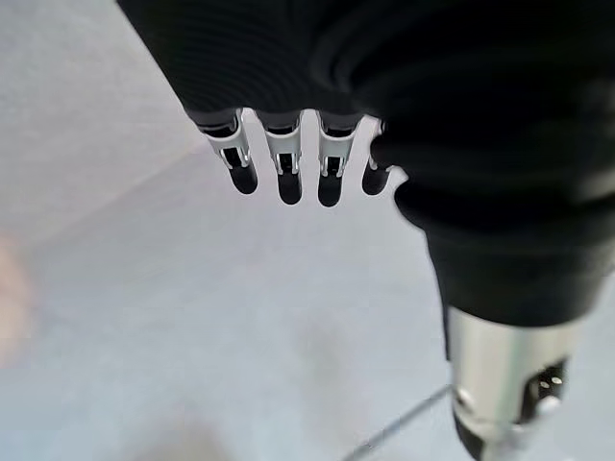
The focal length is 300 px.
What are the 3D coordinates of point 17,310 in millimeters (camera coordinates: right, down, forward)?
(-699, 148, 706)

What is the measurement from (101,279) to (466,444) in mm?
840

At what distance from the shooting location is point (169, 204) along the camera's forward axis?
0.82 metres

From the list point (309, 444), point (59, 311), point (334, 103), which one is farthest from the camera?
point (59, 311)

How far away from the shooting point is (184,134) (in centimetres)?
96.1

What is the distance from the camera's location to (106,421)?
541mm

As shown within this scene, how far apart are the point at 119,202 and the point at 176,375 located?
0.56m

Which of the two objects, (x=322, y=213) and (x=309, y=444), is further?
(x=322, y=213)

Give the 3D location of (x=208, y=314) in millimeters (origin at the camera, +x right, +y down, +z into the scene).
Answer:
(-221, 139, 626)

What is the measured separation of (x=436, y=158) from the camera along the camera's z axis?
0.05 metres

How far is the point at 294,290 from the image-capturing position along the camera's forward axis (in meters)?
0.63

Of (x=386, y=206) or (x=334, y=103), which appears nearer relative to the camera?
(x=334, y=103)

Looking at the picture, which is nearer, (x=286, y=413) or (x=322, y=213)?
(x=286, y=413)

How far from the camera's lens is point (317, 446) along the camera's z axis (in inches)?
18.75

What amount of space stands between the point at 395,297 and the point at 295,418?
28.1 centimetres

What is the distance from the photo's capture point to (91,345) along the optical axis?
62.6 cm

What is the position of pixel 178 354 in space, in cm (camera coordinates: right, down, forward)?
(-26.5, 20.9, 58.9)

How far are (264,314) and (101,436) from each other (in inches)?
13.64

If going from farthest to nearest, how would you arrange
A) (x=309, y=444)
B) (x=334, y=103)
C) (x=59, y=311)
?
(x=59, y=311), (x=309, y=444), (x=334, y=103)

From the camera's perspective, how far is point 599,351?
0.53 metres

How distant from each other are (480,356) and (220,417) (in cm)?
56.4

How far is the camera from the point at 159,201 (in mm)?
840

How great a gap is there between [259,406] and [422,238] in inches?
18.07
